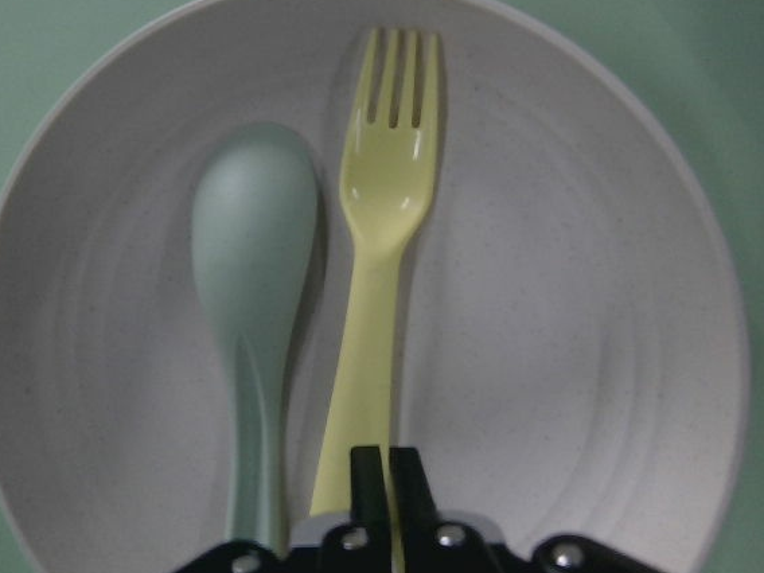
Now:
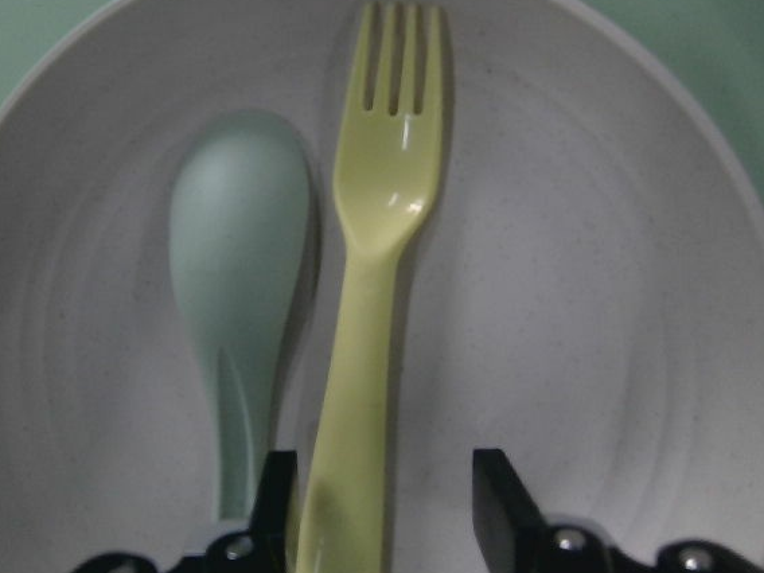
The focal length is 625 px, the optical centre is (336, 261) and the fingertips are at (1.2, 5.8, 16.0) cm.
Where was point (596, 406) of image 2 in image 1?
[573, 386]
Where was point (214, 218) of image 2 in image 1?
[233, 219]
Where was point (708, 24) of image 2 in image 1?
[669, 48]
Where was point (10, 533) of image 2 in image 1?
[46, 505]
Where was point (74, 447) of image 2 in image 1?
[103, 427]
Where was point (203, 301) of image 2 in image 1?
[223, 294]
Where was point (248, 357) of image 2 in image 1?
[263, 344]
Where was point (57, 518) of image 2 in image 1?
[88, 492]
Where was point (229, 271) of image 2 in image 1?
[246, 266]
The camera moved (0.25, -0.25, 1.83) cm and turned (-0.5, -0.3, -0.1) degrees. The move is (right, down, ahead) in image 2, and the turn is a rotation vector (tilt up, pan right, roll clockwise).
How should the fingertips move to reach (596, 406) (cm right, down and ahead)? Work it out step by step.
Match in image 1: (573, 386)
Lens distortion: small
With the camera's turn undone = (573, 386) rotated by (0.5, 0.3, 0.1) degrees = (576, 381)
Parallax in y = 381 - 406 = -25 px
Pixels from centre = 381 - 261 = 120 px
Depth = (focal length * move down - pixels from centre * move ahead) / parallax = (625 * (-0.25) - 120 * 1.83) / (-25) = (-156.25 - 219.6) / (-25) = -375.85 / (-25) = 15.0 cm
Right of the camera = (x - centre x) * depth / focal length = (596 - 336) * 15.0 / 625 = 6.2 cm
Down from the camera = (y - centre y) * depth / focal length = (406 - 261) * 15.0 / 625 = 3.5 cm
From the fingertips = (right, down, depth) - fingertips = (6.2, 3.5, 15.0) - (1.2, 5.8, 16.0) = (5.0, -2.3, -1.0) cm
Between the fingers? no
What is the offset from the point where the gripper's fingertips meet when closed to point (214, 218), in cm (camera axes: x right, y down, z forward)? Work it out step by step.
Match in image 1: (233, 219)
Lens distortion: small
With the camera's turn undone = (233, 219) rotated by (0.5, 0.3, 0.1) degrees = (236, 213)
Parallax in x = 236 - 214 = 22 px
Pixels from centre = 236 - 336 = -100 px
Depth = (focal length * move right - pixels from centre * move ahead) / parallax = (625 * 0.25 - (-100) * 1.83) / 22 = (156.25 - (-183)) / 22 = 339.25 / 22 = 15.4 cm
Right of the camera = (x - centre x) * depth / focal length = (214 - 336) * 15.4 / 625 = -3.0 cm
Down from the camera = (y - centre y) * depth / focal length = (218 - 261) * 15.4 / 625 = -1.1 cm
From the fingertips = (right, down, depth) - fingertips = (-3.0, -1.1, 15.4) - (1.2, 5.8, 16.0) = (-4.2, -6.9, -0.6) cm
Between the fingers? no
